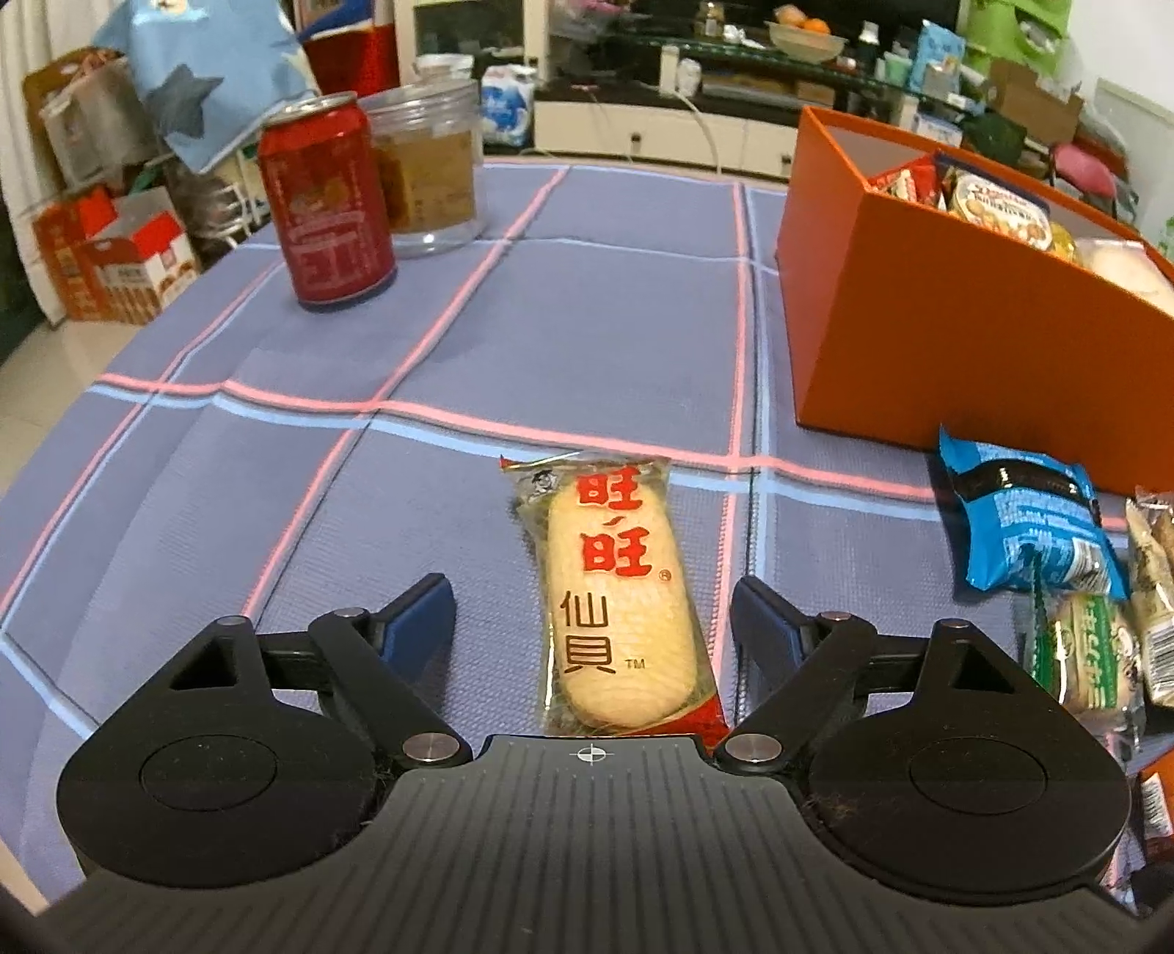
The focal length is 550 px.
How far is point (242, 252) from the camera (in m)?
0.347
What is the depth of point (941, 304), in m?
0.157
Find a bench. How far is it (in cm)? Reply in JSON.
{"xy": [551, 316], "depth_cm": 26.5}
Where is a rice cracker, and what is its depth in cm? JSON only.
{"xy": [617, 595], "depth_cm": 13.9}
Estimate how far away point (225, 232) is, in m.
0.955
